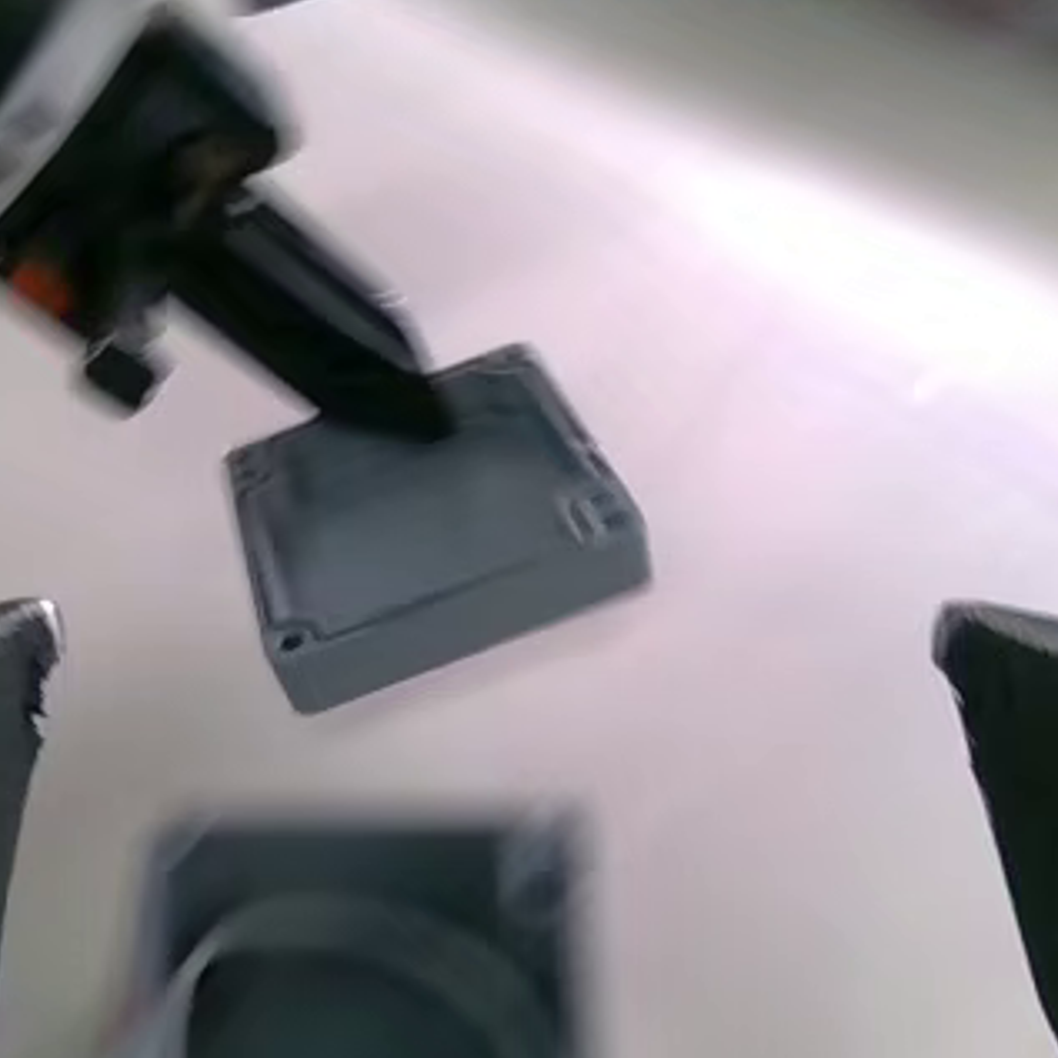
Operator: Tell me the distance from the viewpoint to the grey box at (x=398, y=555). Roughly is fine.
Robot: Approx. 24 centimeters.
